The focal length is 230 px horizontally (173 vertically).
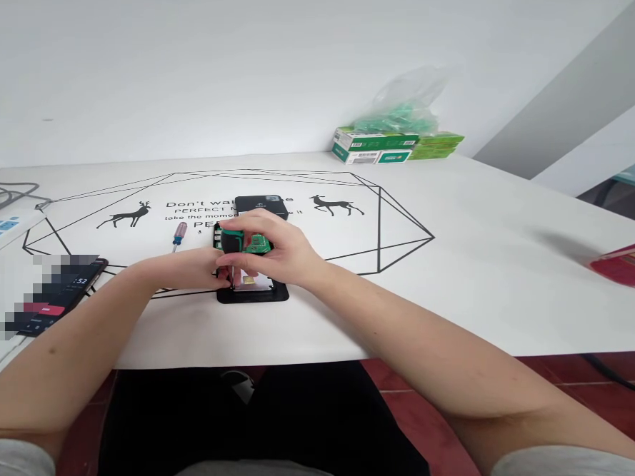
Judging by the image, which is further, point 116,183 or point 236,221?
point 116,183

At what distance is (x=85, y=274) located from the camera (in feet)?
0.832

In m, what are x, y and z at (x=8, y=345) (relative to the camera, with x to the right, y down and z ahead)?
(-0.377, 0.188, 0.162)

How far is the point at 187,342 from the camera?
0.249 m

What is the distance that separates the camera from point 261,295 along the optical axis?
33.3 centimetres

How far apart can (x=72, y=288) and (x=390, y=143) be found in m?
0.915

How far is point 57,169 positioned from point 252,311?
861mm

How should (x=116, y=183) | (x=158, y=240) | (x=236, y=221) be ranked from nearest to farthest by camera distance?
1. (x=236, y=221)
2. (x=158, y=240)
3. (x=116, y=183)

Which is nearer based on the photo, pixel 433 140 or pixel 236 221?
pixel 236 221

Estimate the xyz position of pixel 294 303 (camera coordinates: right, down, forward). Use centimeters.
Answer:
(-3.2, 12.2, 33.7)

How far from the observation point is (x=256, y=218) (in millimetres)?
202

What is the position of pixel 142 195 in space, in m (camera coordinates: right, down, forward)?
(-0.430, -0.149, 0.466)

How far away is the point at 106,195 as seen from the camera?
43.7 centimetres

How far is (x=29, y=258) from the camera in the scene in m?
0.268

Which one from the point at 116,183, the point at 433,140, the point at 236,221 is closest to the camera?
the point at 236,221

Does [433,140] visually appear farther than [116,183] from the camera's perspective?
Yes

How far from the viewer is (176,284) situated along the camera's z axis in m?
0.232

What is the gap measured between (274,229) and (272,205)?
309 mm

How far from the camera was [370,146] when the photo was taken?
30.46 inches

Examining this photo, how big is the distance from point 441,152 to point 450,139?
4.8cm

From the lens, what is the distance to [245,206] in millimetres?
485

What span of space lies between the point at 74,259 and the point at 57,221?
0.674 feet

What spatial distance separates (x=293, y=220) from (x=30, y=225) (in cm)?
58.2
